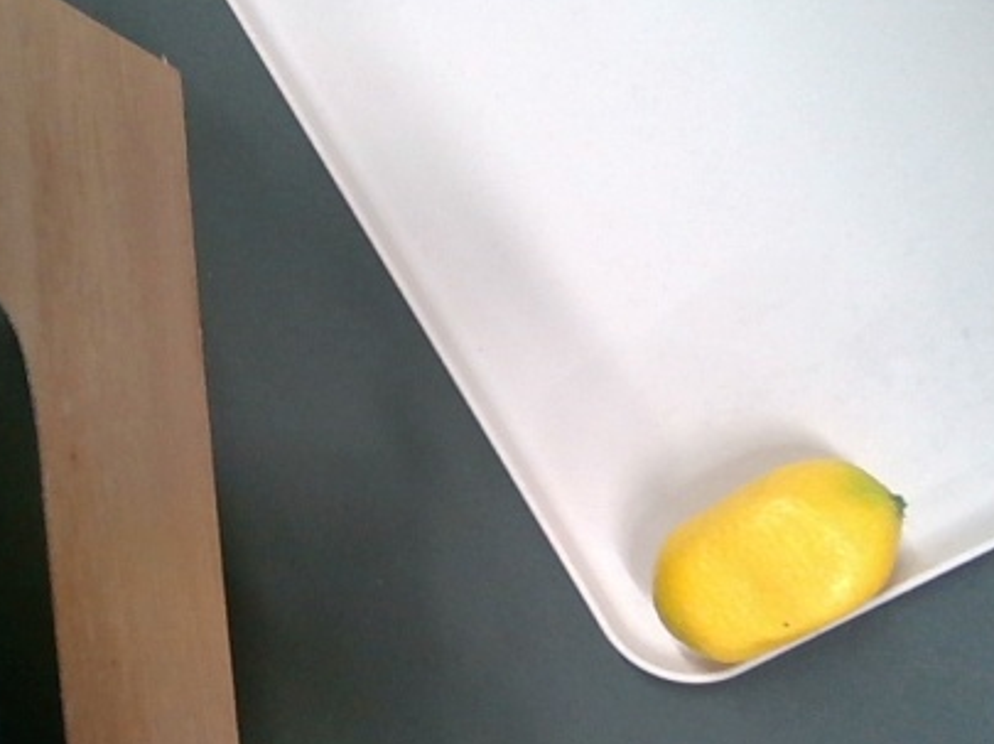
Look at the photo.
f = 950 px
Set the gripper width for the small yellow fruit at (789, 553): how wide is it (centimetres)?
4.9 cm
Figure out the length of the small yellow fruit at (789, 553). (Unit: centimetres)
8.1 cm
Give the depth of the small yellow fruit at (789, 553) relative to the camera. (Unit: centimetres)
29.3 cm
